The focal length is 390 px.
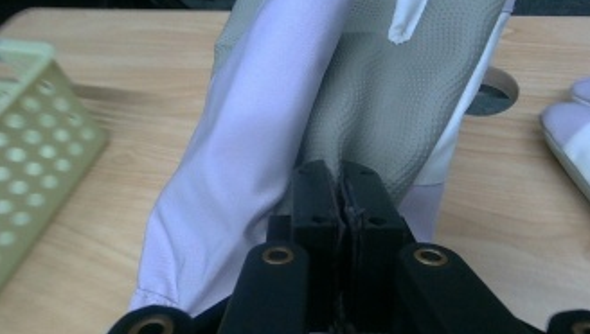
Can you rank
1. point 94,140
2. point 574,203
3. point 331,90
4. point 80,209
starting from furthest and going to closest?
point 94,140
point 80,209
point 574,203
point 331,90

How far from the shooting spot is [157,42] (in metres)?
0.393

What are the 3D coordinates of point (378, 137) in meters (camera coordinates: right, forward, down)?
(0.029, 0.134, -0.010)

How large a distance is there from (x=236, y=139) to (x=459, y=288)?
0.078m

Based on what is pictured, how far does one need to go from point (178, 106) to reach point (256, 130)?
0.742 ft

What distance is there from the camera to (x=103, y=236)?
0.852ft

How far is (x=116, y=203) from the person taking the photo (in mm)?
275

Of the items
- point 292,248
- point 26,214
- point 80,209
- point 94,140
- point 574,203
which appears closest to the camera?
point 292,248

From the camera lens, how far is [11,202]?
0.247m

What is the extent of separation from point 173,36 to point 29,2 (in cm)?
89.1

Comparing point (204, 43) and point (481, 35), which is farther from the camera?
point (204, 43)

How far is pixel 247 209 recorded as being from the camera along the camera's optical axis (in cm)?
12.1

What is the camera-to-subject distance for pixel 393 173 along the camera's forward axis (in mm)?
132

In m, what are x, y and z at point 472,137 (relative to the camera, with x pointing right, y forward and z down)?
(0.112, 0.248, -0.019)

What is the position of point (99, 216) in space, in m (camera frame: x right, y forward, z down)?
(-0.137, 0.271, 0.035)

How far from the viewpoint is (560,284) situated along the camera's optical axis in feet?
0.612

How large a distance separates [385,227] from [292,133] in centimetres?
5.2

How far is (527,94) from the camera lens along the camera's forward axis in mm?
260

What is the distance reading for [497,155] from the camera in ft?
0.776

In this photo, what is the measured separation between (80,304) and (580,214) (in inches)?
11.32

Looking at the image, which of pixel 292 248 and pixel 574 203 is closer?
pixel 292 248

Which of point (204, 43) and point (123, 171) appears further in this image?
point (204, 43)

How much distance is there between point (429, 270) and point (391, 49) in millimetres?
93
